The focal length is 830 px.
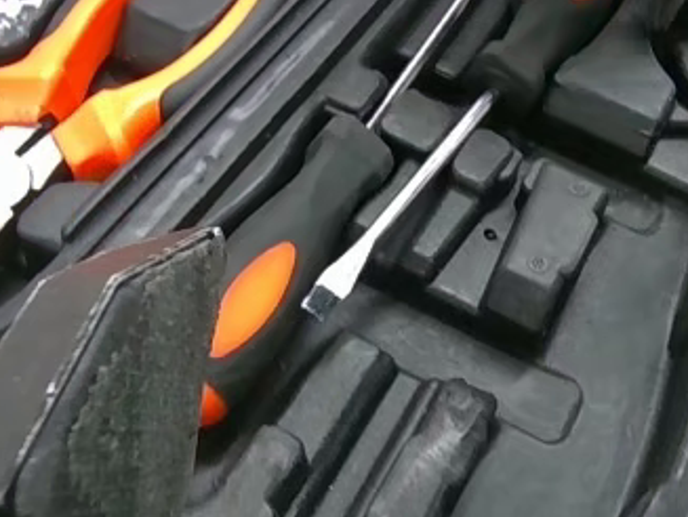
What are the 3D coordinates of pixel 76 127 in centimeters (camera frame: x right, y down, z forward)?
(-6.5, -3.2, 22.2)

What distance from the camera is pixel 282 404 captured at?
0.195m

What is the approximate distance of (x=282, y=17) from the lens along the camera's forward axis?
0.241 m

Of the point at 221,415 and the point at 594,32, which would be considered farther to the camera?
the point at 594,32

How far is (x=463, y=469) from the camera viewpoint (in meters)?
0.185

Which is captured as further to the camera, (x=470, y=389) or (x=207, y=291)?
(x=470, y=389)

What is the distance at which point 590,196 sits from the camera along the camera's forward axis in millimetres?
226

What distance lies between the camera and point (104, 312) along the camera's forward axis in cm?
7.4

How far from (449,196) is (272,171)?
0.154 ft

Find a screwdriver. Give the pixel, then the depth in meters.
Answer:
(554, 19), 0.254 meters

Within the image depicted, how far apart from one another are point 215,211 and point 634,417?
0.118m

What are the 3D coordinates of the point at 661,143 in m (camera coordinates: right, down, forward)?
(0.099, -0.036, 0.250)

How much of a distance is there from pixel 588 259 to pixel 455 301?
0.045 meters

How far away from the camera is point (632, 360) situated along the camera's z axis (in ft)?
0.704

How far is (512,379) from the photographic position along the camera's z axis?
210mm

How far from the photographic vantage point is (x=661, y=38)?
271mm

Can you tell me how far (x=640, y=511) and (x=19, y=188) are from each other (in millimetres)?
166

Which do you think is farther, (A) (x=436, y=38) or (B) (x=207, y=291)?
(A) (x=436, y=38)
